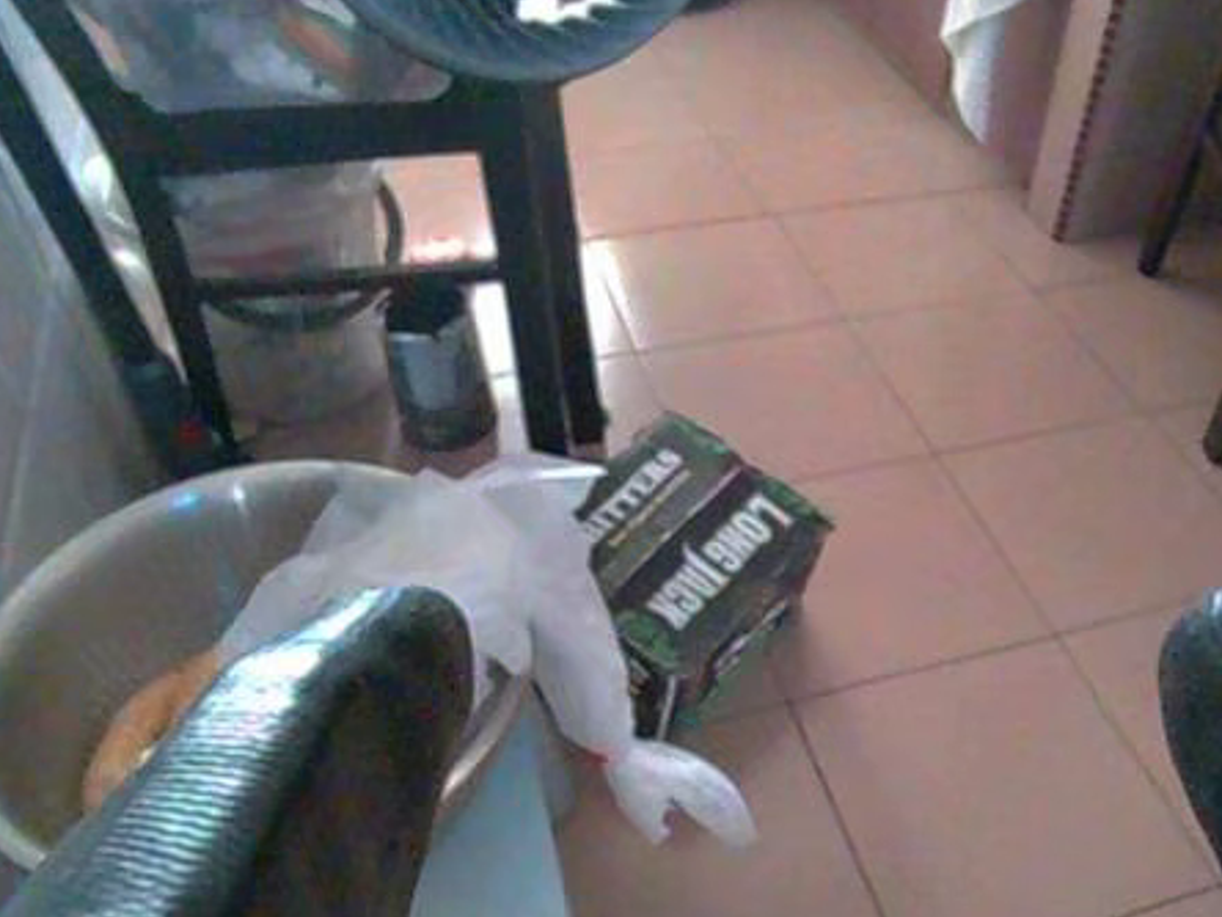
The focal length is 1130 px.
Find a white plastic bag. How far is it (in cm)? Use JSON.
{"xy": [499, 543], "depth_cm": 54.9}
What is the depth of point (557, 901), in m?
0.59
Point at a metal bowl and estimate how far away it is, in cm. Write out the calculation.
Location: (149, 585)
Edges: (69, 540), (189, 654)
Apparent size = sqrt((189 - 69)^2 + (654 - 540)^2) = 166 px
True size: about 9.0 cm
Depth = focal length * true size / apparent size = 1130 * 9.0 / 166 = 61.3 cm
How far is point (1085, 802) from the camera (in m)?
0.95
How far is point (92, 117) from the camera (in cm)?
86.6
